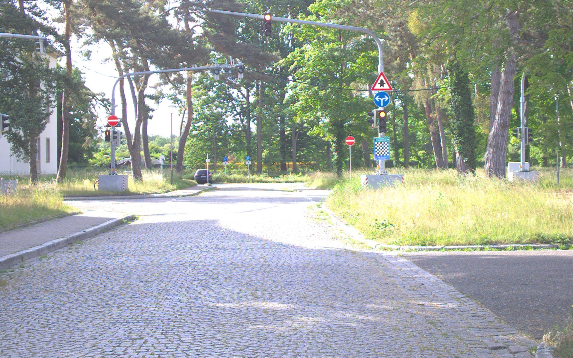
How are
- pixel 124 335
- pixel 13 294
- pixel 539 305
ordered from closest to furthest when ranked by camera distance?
pixel 124 335 → pixel 539 305 → pixel 13 294

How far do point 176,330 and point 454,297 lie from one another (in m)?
4.13

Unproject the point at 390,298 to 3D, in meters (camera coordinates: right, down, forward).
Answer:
(1.23, 1.42, 11.87)

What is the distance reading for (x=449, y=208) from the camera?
75.3 ft

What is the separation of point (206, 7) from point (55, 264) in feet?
209

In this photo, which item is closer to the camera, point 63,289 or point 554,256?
point 63,289

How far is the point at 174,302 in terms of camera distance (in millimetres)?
11205

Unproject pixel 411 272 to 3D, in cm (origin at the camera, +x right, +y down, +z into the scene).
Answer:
(187, 143, 1509)

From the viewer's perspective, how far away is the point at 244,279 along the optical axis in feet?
43.7

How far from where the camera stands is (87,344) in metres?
8.77

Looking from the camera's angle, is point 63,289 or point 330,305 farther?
point 63,289

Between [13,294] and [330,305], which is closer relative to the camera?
[330,305]

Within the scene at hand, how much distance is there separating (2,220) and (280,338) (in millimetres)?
14830

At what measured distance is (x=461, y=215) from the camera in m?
22.6

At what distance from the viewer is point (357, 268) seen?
1512 centimetres

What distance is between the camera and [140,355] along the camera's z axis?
8.15m

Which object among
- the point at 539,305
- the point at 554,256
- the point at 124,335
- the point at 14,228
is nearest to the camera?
the point at 124,335

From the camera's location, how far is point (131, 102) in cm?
6181

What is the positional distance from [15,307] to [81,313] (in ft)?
3.42

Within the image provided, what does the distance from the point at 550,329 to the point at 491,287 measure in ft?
9.68

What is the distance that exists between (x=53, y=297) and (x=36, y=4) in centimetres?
4250

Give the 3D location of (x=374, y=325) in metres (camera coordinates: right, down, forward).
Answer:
(0.87, 1.44, 9.84)

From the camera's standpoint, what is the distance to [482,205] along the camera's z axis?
888 inches
